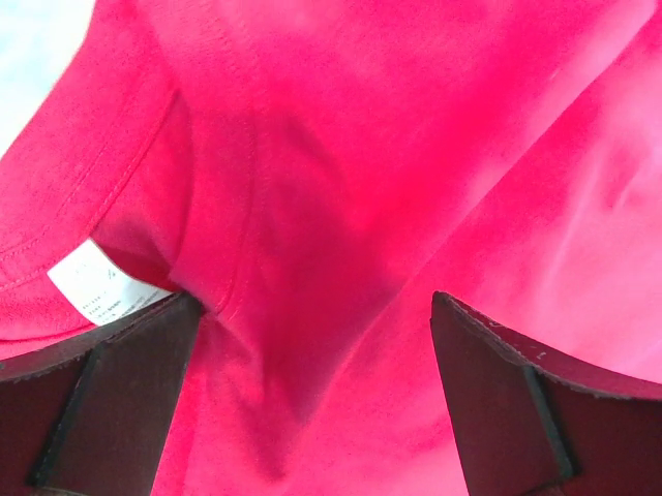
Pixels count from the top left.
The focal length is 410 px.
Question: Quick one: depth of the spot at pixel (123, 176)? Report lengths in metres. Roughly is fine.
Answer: 0.13 m

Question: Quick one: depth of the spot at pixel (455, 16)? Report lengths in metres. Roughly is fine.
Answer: 0.13 m

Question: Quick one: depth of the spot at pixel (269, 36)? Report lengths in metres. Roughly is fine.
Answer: 0.12 m

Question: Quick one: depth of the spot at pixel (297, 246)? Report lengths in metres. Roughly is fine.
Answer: 0.15 m

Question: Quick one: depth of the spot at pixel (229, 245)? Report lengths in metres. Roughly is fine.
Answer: 0.14 m

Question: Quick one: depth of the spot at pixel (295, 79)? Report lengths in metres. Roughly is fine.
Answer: 0.13 m

